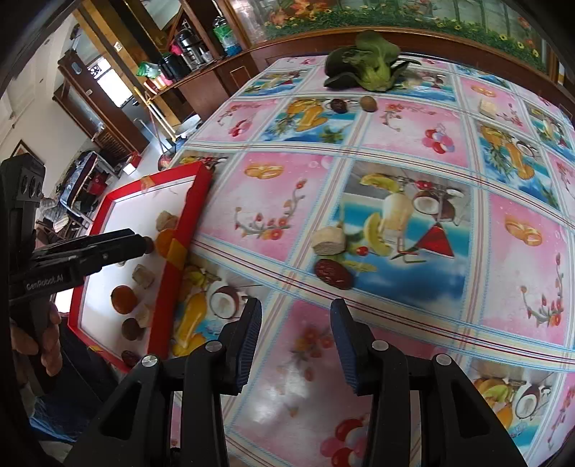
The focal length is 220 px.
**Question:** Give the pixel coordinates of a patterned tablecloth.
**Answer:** (x=280, y=186)

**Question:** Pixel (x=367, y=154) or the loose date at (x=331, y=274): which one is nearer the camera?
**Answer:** the loose date at (x=331, y=274)

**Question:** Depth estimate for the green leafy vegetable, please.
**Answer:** 0.230 meters

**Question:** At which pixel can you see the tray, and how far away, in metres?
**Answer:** (x=187, y=230), 0.221 meters

